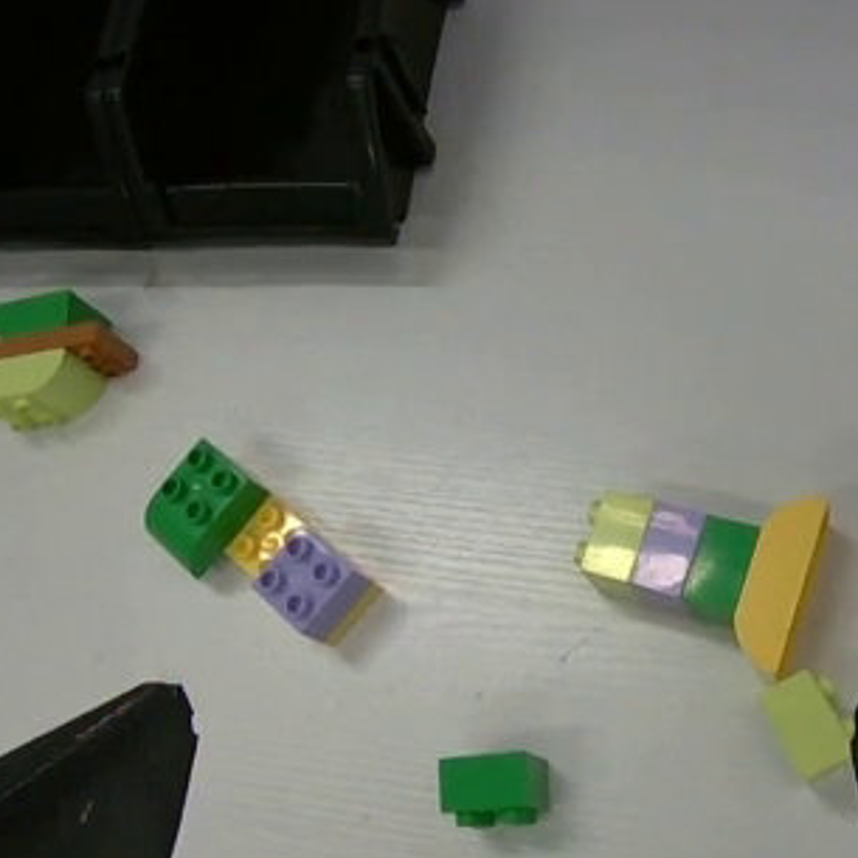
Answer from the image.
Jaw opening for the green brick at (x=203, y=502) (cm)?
3.7 cm
